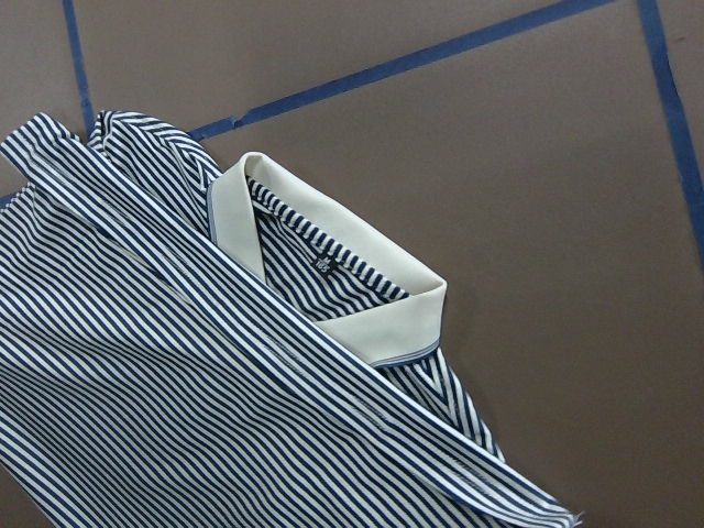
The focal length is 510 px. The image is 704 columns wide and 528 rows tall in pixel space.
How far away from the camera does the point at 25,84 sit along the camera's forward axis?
0.41 m

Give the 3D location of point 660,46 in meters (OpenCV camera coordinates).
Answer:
(0.172, -0.121, 0.283)

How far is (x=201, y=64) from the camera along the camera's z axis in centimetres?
36.6

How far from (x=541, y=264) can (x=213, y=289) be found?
0.21 meters

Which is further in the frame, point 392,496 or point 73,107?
point 73,107

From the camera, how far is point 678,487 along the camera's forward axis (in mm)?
279

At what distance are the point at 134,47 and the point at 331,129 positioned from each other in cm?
17.3

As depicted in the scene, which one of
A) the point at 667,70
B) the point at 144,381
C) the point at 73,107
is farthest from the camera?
the point at 73,107

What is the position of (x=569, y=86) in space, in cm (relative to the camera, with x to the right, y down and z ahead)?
(12.6, -10.3, 29.8)

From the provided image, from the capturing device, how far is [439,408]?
0.31 m

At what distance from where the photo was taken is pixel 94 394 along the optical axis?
360mm

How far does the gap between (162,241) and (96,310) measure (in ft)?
0.23

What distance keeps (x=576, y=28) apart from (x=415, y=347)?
0.693 feet

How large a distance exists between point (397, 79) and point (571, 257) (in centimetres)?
15.5

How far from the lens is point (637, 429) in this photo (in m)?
0.28

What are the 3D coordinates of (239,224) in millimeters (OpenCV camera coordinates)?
(-76, -25, 341)

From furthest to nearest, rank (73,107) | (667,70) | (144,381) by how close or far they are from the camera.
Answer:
(73,107) > (144,381) > (667,70)

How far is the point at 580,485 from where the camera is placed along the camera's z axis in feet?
0.96

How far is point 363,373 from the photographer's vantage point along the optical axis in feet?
1.03

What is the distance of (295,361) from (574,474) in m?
0.18

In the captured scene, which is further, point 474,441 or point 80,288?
point 80,288

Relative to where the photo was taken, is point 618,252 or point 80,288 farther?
point 80,288

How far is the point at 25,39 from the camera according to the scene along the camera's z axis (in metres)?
0.42
